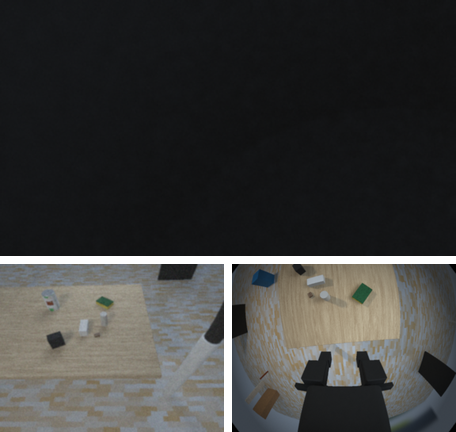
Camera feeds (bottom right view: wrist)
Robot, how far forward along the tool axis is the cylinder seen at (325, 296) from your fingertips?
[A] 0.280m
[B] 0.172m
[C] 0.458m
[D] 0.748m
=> A
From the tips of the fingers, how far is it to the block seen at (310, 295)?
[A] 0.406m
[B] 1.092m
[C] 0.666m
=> A
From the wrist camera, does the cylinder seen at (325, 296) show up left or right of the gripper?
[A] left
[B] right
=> A
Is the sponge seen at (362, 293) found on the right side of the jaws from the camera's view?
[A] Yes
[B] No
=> A
